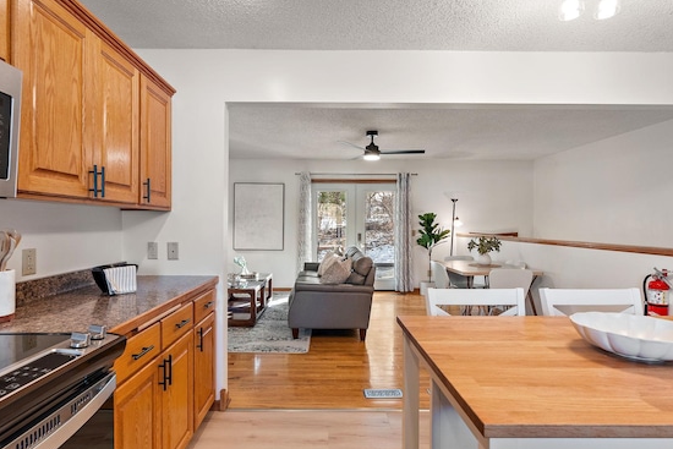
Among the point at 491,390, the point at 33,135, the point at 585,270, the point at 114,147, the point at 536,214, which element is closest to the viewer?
the point at 491,390

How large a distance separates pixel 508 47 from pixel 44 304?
303 centimetres

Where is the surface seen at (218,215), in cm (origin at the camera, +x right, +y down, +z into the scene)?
(-81, -6, 251)

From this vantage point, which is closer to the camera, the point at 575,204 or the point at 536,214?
the point at 575,204

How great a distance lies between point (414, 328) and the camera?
1500 millimetres

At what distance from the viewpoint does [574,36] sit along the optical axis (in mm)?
2398

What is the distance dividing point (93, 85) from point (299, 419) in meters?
2.21

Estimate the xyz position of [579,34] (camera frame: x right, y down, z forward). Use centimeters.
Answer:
(150, -118, 239)

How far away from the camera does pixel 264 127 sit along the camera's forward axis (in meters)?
4.60

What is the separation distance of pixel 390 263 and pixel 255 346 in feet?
12.5

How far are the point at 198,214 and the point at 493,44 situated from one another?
2261mm

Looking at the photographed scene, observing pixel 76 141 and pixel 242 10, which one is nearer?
pixel 76 141

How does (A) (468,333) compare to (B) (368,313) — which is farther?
(B) (368,313)

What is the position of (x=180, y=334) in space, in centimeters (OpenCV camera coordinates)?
(-77, 55, 181)

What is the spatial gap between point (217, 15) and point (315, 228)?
495 cm

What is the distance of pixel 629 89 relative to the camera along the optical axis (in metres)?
2.64

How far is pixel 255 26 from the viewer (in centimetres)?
224

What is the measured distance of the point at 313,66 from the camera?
256 cm

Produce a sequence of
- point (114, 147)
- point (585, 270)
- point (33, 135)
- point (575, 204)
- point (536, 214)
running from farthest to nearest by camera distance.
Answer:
1. point (536, 214)
2. point (575, 204)
3. point (585, 270)
4. point (114, 147)
5. point (33, 135)

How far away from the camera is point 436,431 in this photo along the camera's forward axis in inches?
53.9

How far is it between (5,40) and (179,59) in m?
1.44

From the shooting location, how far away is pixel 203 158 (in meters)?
2.51

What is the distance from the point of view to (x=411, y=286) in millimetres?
6839
